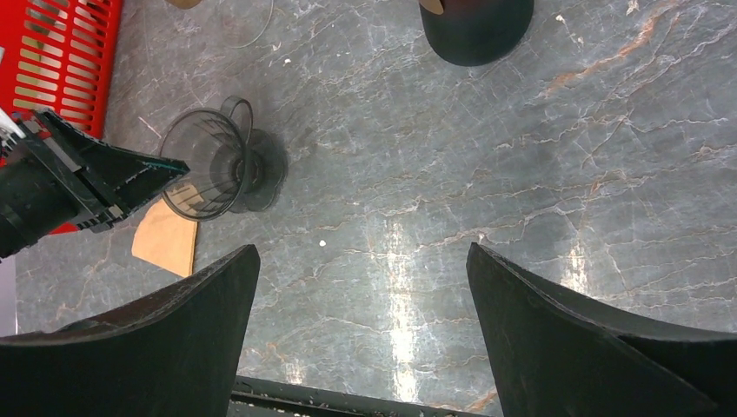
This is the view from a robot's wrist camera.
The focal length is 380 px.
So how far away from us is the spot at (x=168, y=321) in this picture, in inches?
Approx. 3.2 inches.
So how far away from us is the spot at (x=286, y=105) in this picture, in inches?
Approx. 16.1 inches.
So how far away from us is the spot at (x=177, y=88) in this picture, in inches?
Approx. 19.1 inches.
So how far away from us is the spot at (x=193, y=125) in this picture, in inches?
Approx. 14.5 inches.
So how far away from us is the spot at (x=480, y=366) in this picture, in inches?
Approx. 12.5 inches.
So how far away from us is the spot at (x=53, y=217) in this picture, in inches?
Approx. 10.9 inches.
